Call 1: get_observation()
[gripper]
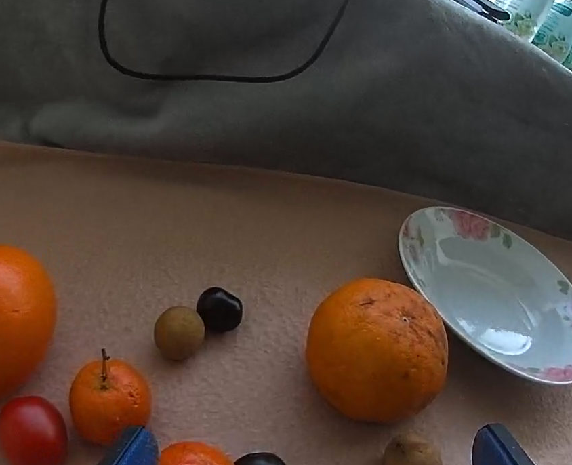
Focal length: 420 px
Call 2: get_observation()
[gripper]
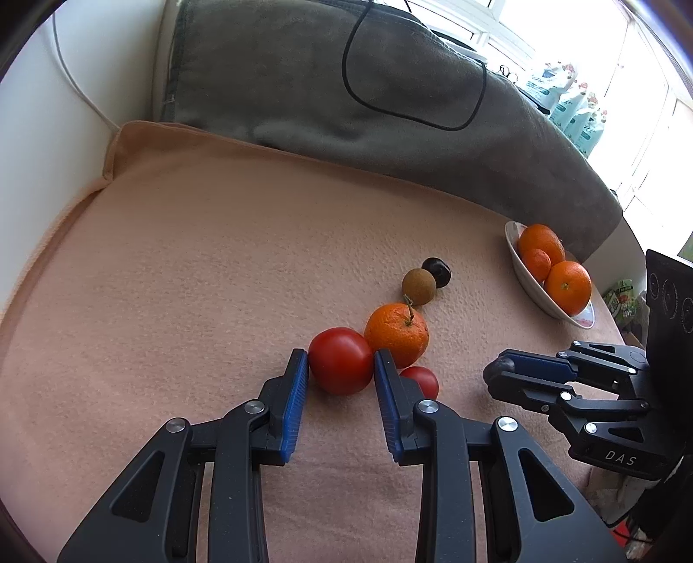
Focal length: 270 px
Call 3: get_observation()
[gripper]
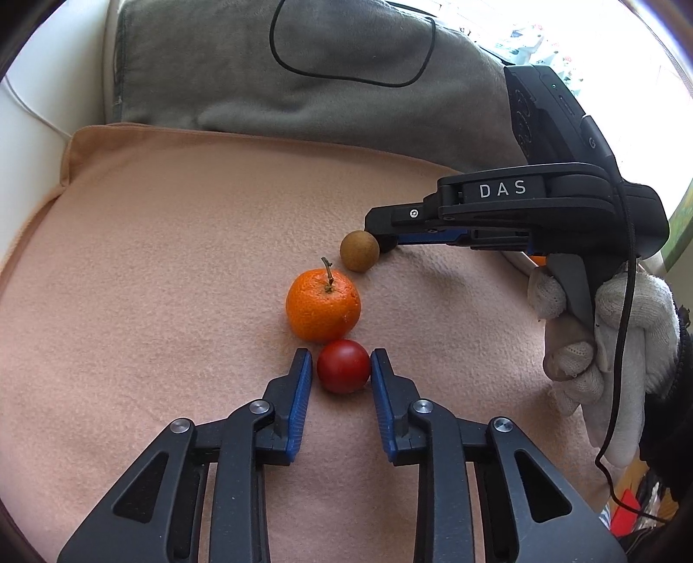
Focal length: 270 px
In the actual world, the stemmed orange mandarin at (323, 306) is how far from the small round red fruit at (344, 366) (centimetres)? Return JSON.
{"result_cm": 3}
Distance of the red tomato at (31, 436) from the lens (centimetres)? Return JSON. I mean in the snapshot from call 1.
{"result_cm": 13}
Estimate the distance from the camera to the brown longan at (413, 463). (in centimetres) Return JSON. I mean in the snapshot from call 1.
{"result_cm": 15}
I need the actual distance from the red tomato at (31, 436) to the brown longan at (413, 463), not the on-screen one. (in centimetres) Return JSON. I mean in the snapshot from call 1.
{"result_cm": 16}
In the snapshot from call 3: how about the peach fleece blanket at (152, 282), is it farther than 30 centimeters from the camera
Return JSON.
{"result": false}
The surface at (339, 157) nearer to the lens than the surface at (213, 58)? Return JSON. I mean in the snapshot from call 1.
{"result": false}
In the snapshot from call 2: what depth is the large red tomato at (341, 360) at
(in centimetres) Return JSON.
{"result_cm": 11}
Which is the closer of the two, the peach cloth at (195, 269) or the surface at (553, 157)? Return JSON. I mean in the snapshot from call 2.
{"result": "peach cloth at (195, 269)"}
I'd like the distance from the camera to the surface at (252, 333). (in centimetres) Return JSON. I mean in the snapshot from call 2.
{"result_cm": 13}
